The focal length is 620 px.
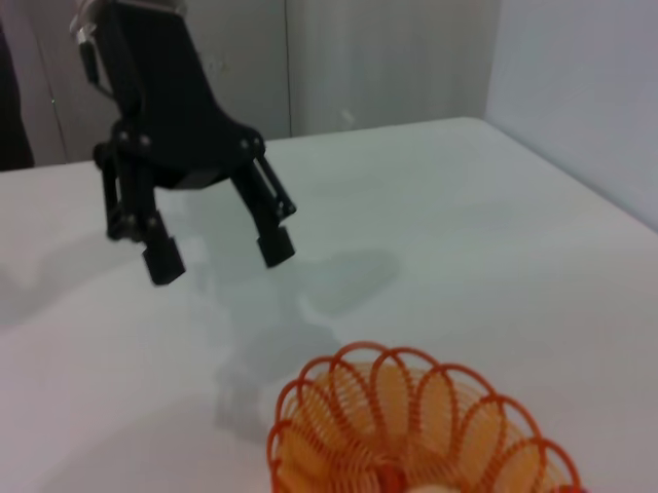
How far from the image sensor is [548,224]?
586 millimetres

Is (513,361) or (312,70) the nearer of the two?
(513,361)

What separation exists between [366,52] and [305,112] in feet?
1.38

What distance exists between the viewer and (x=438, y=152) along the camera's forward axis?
711 mm

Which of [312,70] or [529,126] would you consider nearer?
[529,126]

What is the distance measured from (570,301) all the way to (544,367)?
0.08 m

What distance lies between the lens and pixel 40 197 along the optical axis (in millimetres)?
592

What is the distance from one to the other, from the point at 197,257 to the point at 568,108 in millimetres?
404

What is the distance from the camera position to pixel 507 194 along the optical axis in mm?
632

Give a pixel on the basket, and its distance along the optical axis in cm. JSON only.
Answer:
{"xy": [411, 411], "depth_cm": 34.4}

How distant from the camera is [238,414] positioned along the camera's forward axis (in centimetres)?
38.1

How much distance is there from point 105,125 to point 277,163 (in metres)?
1.11

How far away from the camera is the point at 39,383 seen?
1.299 ft

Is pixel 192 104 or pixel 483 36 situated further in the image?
pixel 483 36

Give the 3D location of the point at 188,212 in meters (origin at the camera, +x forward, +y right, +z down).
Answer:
(0.580, -0.137, -0.034)

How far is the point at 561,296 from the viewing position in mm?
493

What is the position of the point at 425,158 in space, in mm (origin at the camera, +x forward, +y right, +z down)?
(697, 100, -100)

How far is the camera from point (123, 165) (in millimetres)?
297
